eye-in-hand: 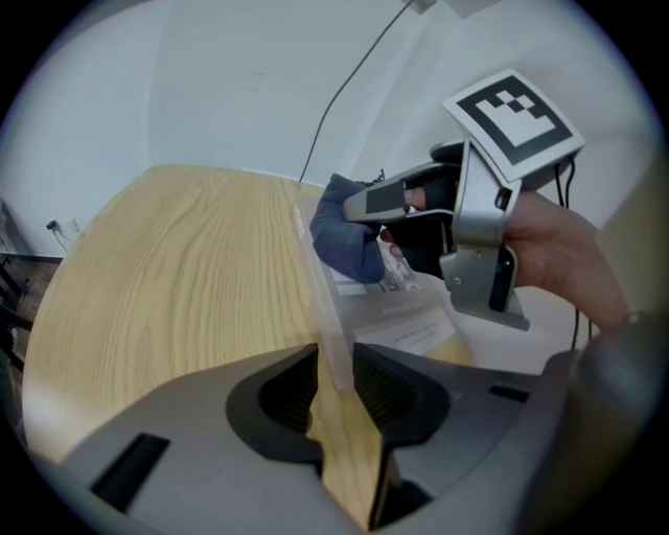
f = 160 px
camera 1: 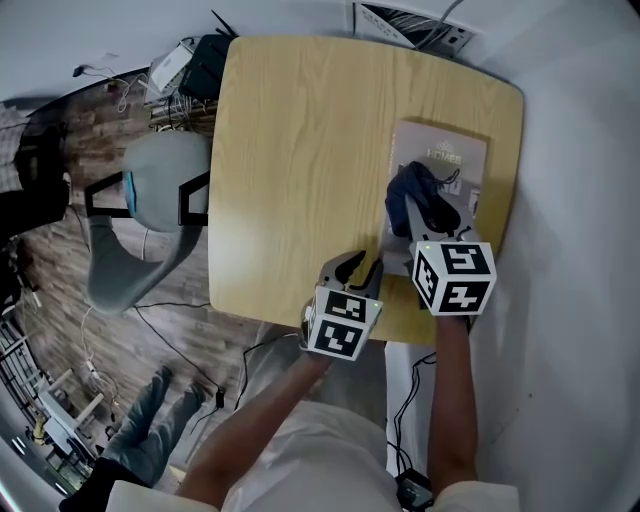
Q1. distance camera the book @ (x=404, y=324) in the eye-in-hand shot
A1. ~6 inches

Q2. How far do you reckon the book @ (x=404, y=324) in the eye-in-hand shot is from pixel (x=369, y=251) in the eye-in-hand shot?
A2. ~3 inches

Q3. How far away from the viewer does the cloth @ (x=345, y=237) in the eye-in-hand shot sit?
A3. ~5 inches

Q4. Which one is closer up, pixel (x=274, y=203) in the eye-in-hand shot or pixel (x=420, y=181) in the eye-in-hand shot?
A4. pixel (x=420, y=181) in the eye-in-hand shot

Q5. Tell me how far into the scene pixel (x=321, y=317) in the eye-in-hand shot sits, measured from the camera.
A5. ~6 inches

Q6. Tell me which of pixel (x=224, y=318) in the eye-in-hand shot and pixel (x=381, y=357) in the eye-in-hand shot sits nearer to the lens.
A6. pixel (x=381, y=357) in the eye-in-hand shot

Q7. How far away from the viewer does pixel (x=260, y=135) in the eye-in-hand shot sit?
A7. ~14 inches

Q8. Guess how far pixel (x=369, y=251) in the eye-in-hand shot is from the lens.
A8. ~6 inches

